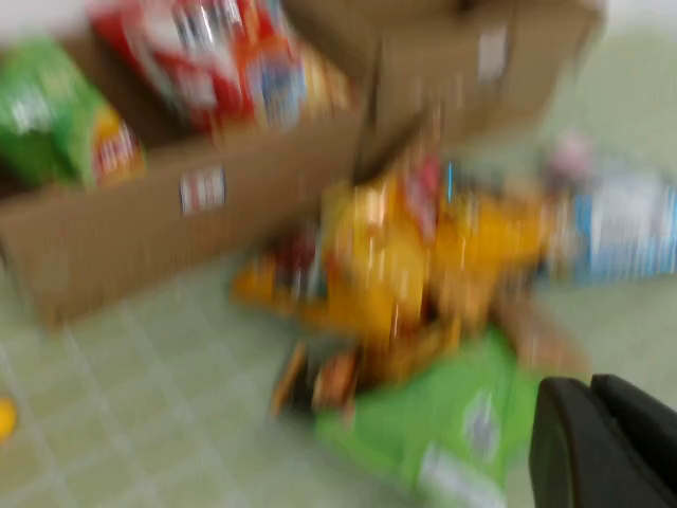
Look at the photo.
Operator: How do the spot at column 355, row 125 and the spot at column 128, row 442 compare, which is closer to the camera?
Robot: spot at column 128, row 442
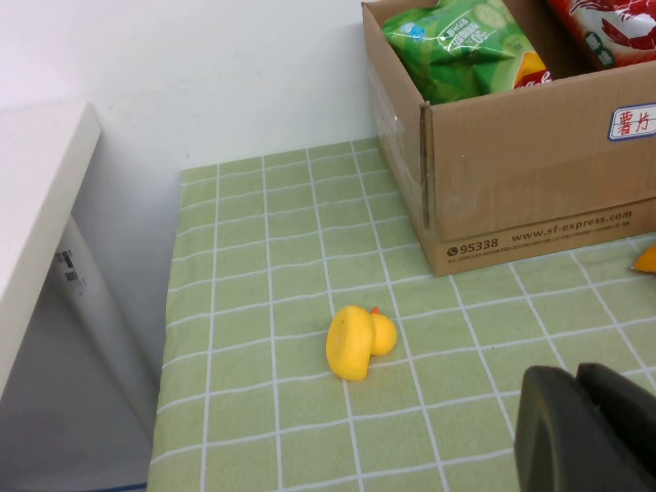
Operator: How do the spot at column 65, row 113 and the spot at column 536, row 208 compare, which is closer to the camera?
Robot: spot at column 536, row 208
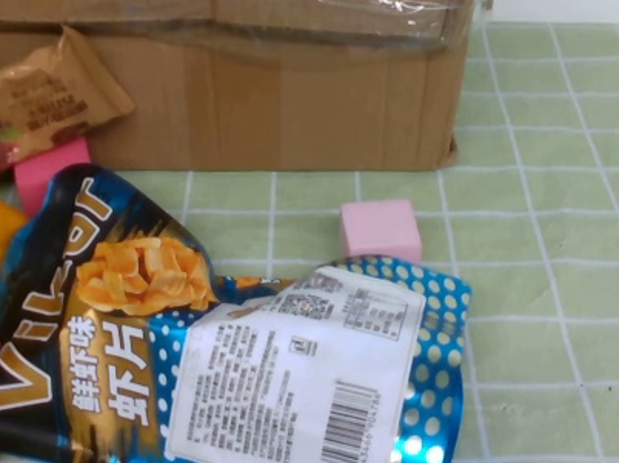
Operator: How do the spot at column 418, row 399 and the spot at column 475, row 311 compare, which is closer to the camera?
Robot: spot at column 418, row 399
